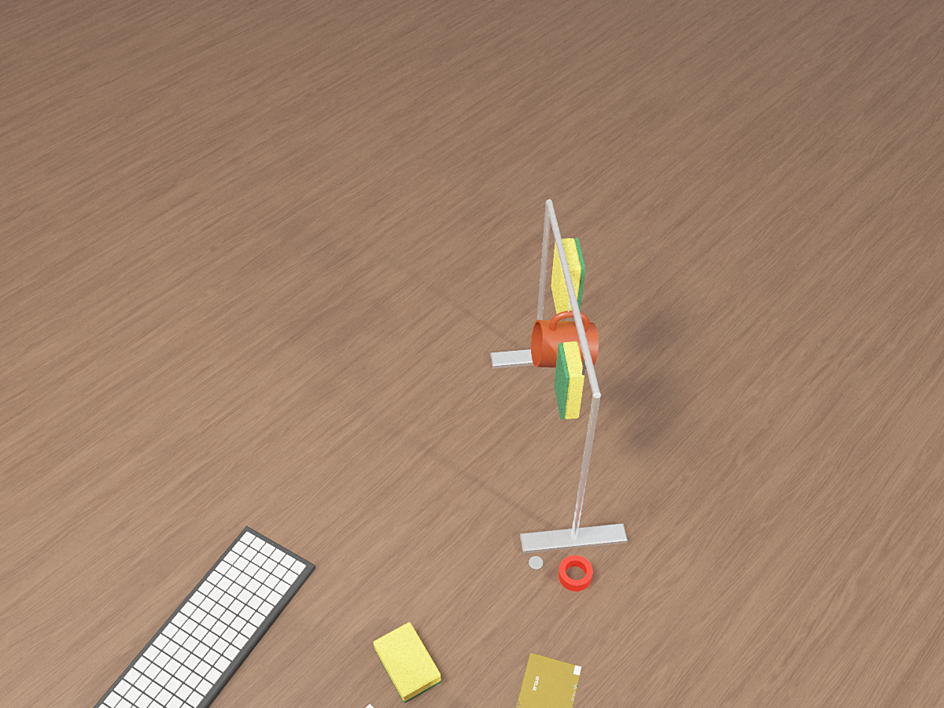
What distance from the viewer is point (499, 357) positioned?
1690 millimetres

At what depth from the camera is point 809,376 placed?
167.8 centimetres

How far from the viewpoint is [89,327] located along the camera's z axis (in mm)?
1751

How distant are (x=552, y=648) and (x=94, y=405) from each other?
869 millimetres

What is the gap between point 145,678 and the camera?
4.319 feet

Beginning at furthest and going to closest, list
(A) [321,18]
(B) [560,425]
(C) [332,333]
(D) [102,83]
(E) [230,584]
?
(A) [321,18], (D) [102,83], (C) [332,333], (B) [560,425], (E) [230,584]

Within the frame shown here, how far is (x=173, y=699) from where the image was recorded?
51.09 inches

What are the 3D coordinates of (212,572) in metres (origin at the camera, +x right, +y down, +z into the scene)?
(-0.384, 0.322, 1.422)

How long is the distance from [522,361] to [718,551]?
1.514 ft

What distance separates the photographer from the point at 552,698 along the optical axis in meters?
1.022

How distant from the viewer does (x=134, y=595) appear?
4.639 ft

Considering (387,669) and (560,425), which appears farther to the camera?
(560,425)

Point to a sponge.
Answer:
(569, 380)

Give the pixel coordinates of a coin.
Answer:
(536,562)

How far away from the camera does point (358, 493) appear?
1525 millimetres

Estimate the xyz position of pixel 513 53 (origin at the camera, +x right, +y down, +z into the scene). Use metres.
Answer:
(0.099, -0.724, 2.318)

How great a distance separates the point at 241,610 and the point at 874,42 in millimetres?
1982

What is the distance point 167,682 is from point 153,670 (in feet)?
0.086

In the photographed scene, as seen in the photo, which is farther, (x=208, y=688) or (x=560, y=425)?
(x=560, y=425)
